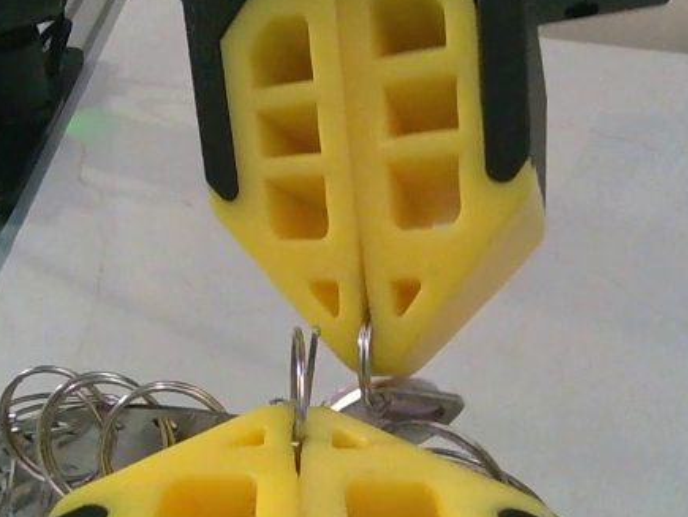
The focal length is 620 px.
what depth is the surface at 130,179 at
(in mm) A rough figure will do. Leave out the unit.
402

which one is more distant the surface at 269,195 or the surface at 581,505
surface at 581,505

Work out which of the surface at 445,364 and the surface at 530,193 is closer to the camera.
surface at 530,193

Depth to the surface at 351,79, please. (in mm) A rough figure will do. Leave out the unit.
89

